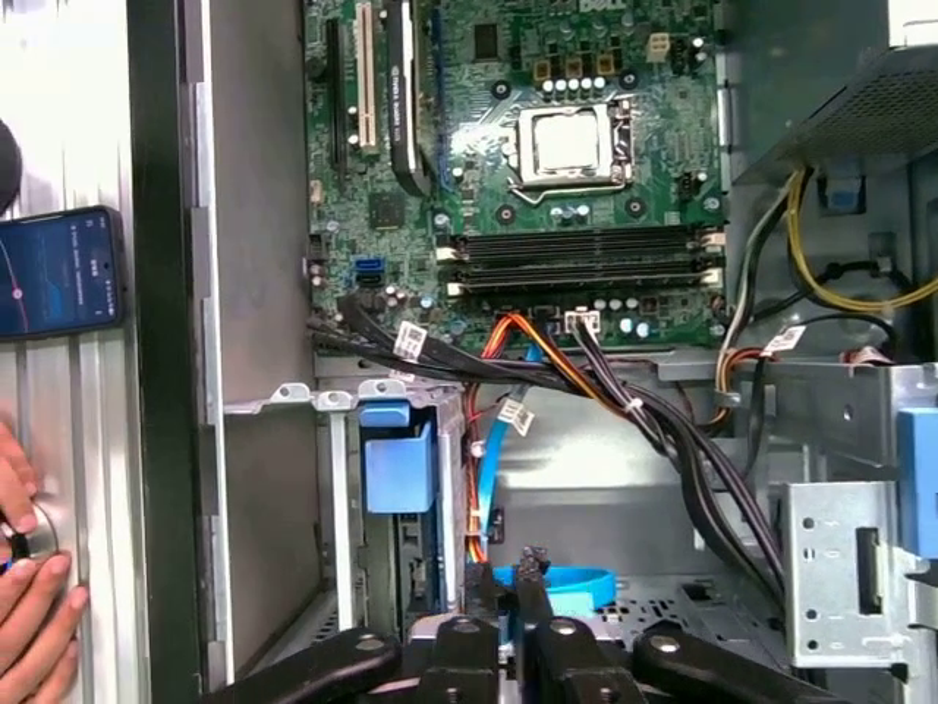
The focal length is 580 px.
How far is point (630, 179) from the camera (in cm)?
33.4
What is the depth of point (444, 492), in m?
0.218
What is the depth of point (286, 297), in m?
0.317
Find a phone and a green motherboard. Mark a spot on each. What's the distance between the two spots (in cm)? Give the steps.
Phone: at (60, 257), depth ≈ 37.6 cm
Green motherboard: at (516, 153), depth ≈ 34.2 cm
Difference across the image ≈ 30.0 cm
Depth difference = 37.6 − 34.2 = 3.4 cm
Distance = √(difference across the image² + depth difference²) = √(30.0² + 3.4²) = 30.2 cm
